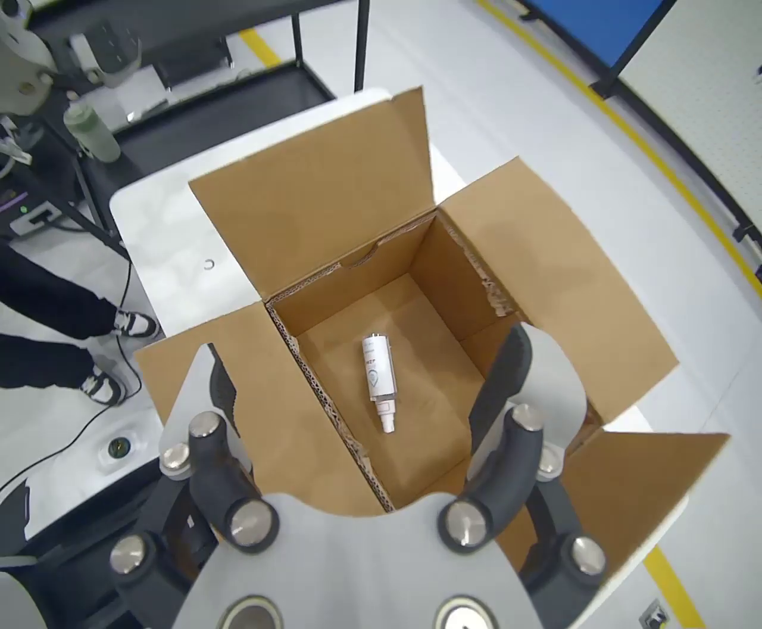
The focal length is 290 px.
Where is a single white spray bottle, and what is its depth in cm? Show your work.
Location: (378, 373)
Edges: (374, 333), (388, 433)
Size in the image = sqrt((388 - 374)^2 + (433 - 333)^2) = 101 px
Physical size ≈ 13.6 cm
Depth = focal length * physical size / size in the image = 290 * 13.6 / 101 = 39.0 cm
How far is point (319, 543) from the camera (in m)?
0.06
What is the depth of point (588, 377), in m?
0.30
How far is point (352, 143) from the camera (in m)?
0.26
